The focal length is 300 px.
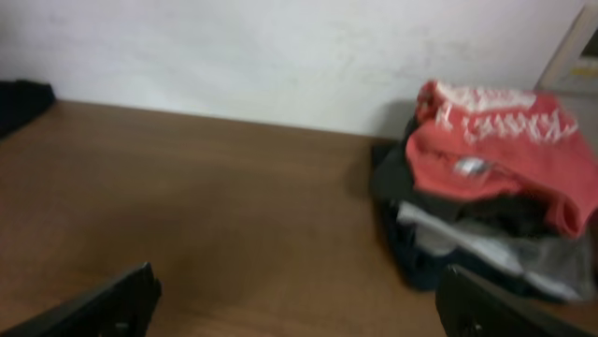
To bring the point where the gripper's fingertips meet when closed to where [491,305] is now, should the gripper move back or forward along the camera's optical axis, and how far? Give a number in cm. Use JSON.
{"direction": "back", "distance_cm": 2.5}

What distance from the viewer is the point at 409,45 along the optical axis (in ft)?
1.64

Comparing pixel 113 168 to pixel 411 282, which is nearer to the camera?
pixel 411 282

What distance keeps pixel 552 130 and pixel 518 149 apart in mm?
97

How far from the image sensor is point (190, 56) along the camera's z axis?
22.62 inches

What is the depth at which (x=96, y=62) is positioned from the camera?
615 millimetres

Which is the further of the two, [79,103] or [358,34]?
[79,103]

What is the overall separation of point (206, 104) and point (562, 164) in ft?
1.93

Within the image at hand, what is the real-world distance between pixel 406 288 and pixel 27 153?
0.66m

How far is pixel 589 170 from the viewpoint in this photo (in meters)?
0.34

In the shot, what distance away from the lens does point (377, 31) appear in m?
0.49

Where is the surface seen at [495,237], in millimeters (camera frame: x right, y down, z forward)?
(240, 84, 362)

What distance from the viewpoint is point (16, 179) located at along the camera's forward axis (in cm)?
48.8

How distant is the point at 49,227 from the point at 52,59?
0.41m

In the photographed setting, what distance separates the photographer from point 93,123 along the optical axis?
24.48 inches

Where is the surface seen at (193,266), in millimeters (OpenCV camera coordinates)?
(-129, 124, 381)

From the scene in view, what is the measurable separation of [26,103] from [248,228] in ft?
1.94

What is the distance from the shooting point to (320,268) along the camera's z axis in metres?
0.39

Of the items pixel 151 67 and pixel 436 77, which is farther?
pixel 151 67

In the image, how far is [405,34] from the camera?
490 mm

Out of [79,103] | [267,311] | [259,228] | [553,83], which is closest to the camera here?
[267,311]

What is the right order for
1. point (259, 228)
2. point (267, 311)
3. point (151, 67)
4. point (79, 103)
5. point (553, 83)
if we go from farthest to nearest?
point (79, 103) > point (151, 67) > point (553, 83) > point (259, 228) > point (267, 311)

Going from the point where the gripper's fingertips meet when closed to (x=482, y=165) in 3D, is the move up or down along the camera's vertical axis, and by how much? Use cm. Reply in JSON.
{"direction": "up", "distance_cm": 3.8}

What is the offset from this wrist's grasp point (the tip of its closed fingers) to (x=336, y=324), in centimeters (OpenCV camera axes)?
(4.5, 13.9, 24.0)

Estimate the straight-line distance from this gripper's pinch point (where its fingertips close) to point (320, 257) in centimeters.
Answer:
31.6

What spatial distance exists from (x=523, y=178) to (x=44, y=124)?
820mm

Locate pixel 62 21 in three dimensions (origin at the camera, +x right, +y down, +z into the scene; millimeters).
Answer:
(-444, -278, 569)
